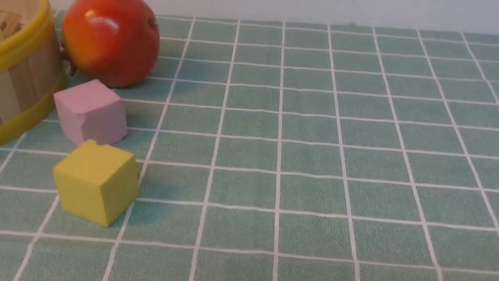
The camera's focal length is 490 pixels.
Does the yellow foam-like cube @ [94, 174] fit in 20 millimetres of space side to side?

no

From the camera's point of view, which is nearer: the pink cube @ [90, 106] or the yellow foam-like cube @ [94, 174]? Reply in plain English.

Going with the yellow foam-like cube.

